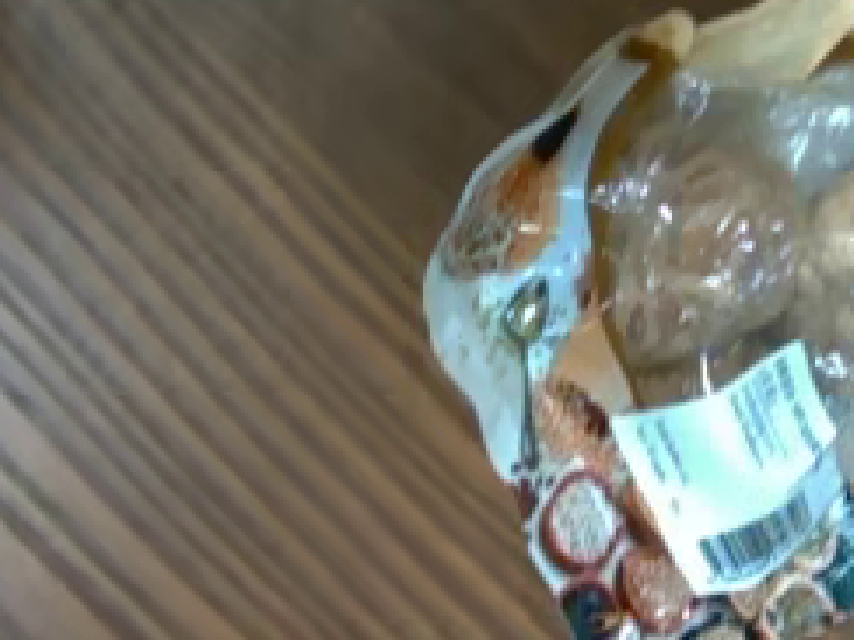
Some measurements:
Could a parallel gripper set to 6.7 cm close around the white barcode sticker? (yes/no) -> Yes
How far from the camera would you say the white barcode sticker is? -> It's roughly 21.0 cm from the lens.
